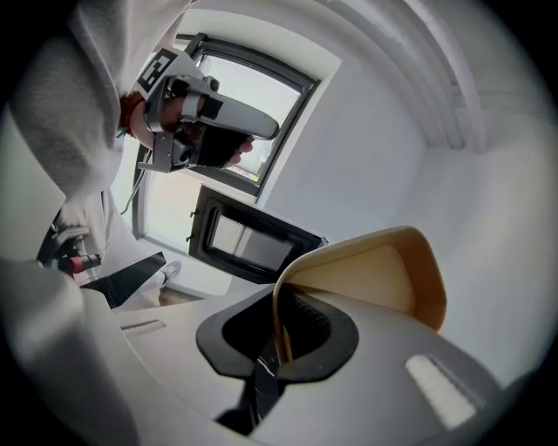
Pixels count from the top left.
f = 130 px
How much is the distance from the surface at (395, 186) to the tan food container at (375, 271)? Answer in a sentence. The distance separating the surface at (395, 186) and the tan food container at (375, 271) is roughly 97.2 centimeters.
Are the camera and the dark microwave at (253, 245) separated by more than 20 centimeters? Yes
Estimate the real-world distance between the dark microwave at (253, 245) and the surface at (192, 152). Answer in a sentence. Taking depth into account, the dark microwave at (253, 245) and the surface at (192, 152) are 26.8 centimeters apart.
